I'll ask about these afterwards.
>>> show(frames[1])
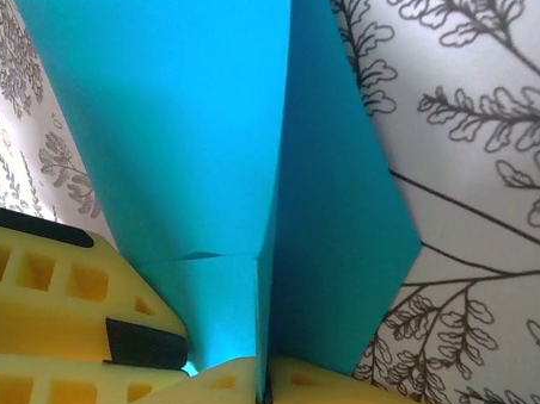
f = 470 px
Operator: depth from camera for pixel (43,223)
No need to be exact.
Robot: Approx. 12 cm
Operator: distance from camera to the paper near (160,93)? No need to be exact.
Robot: Approx. 9 cm
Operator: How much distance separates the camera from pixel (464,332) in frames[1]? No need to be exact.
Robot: Approx. 6 cm
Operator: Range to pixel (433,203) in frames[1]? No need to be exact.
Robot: Approx. 6 cm
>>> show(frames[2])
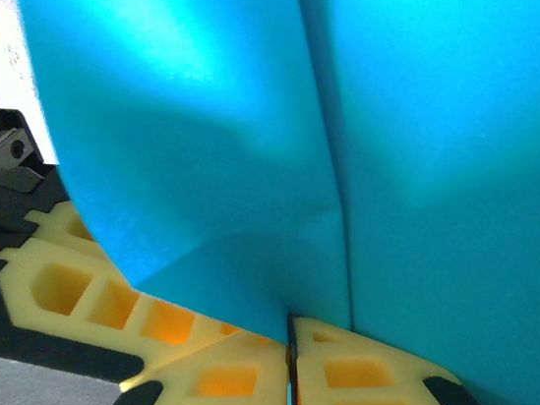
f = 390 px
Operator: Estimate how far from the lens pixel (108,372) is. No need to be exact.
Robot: Approx. 7 cm
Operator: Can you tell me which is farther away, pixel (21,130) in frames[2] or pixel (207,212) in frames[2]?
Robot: Pixel (21,130) in frames[2]
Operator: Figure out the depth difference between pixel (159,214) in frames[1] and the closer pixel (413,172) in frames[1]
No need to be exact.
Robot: Approx. 5 cm
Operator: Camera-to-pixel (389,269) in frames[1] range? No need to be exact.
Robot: Approx. 7 cm
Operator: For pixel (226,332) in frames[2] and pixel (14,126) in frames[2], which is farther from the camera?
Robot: Pixel (14,126) in frames[2]
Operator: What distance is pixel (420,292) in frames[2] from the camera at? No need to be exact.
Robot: Approx. 7 cm
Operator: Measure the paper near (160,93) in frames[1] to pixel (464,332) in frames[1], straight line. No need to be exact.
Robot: Approx. 7 cm
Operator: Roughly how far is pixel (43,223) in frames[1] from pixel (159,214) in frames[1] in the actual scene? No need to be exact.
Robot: Approx. 3 cm
